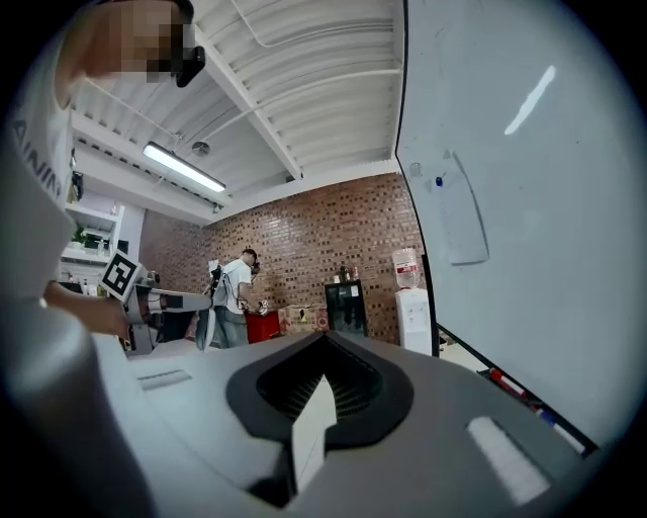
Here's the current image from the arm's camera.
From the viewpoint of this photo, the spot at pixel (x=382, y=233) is one hundred eighty-three centimetres away.
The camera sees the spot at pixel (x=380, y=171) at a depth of one hundred ninety-one centimetres.
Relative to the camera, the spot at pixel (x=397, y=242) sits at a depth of one hundred seventy-eight centimetres.
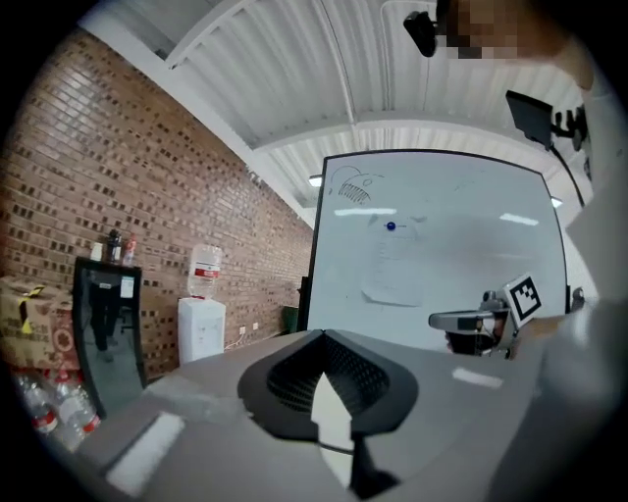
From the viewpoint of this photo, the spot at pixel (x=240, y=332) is one hundred sixty-one centimetres away.
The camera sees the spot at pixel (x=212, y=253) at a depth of one hundred two centimetres.
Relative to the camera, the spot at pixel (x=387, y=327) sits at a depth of forty centimetres.
